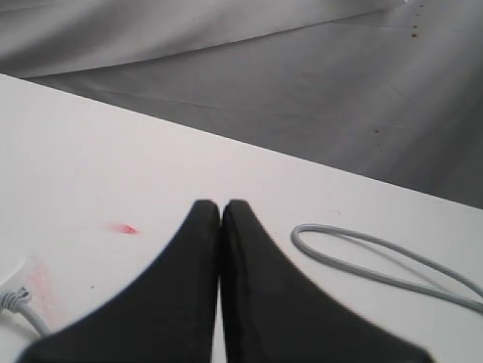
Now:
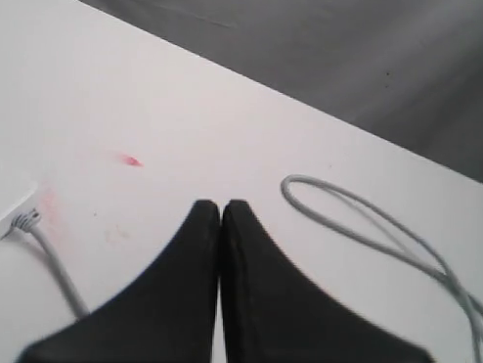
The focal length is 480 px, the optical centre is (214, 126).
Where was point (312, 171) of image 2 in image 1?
[321, 220]
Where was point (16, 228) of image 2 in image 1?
[3, 309]
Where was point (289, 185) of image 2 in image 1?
[300, 235]
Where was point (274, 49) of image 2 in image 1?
[260, 122]
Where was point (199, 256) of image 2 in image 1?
on the gripper
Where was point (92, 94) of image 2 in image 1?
[80, 170]
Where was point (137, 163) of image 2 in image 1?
[132, 231]
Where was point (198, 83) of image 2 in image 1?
[190, 150]
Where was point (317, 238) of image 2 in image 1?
[340, 286]
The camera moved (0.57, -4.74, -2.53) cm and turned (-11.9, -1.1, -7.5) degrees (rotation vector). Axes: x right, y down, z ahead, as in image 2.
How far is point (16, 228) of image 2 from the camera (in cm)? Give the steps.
Same point in image 1: (3, 309)
Lens distortion: small
With the camera's turn undone = (3, 309) rotated by (11.9, 1.1, 7.5) degrees = (9, 175)
Parallax in y = 175 - 228 = -53 px
Pixels from centre = 175 - 126 = 49 px
Depth = (focal length * move down - pixels from centre * move ahead) / parallax = (480 * (-4.74) - 49 * (-2.53)) / (-53) = (-2275.2 - (-123.97)) / (-53) = -2151.23 / (-53) = 40.6 cm
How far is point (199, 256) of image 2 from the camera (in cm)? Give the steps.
Same point in image 1: it moves with the camera, so can't triangulate
Estimated depth: about 8.7 cm
